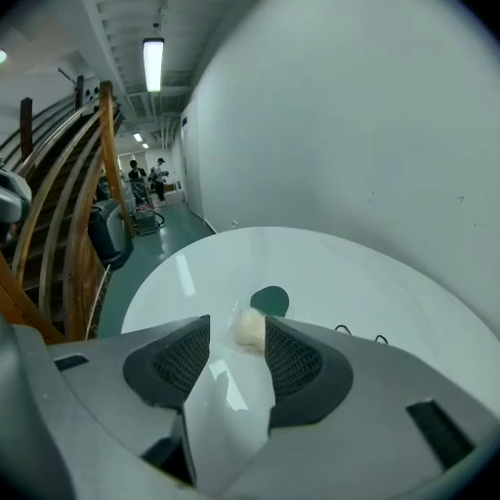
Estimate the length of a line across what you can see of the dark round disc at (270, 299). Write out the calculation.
True span ≈ 5.8 cm
Opposite edges: (252, 296), (288, 303)
Apparent span = √((288 - 252)² + (303 - 296)²) = 37 px
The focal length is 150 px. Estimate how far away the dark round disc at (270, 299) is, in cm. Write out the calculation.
Depth = focal length × true span / apparent span = 150 × 5.8 / 37 = 23.5 cm
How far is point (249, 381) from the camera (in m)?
0.131
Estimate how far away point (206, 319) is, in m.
0.101
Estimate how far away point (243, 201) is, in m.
1.131
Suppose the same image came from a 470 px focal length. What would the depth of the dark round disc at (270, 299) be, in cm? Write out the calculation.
Depth = focal length × true span / apparent span = 470 × 5.8 / 37 = 73.7 cm
